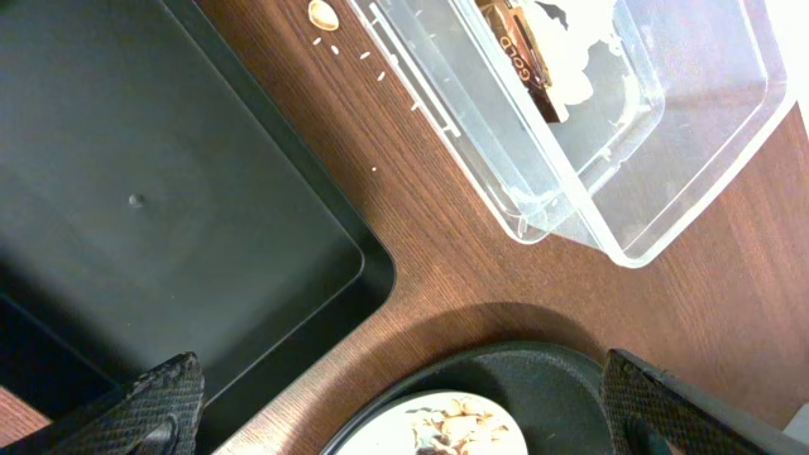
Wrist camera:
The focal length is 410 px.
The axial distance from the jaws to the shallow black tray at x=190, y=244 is 14.8cm.
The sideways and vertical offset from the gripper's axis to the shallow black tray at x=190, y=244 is 13.1cm left and 4.6cm down.
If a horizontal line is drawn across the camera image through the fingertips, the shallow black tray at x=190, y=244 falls above it.
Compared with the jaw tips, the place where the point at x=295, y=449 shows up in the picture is lower.
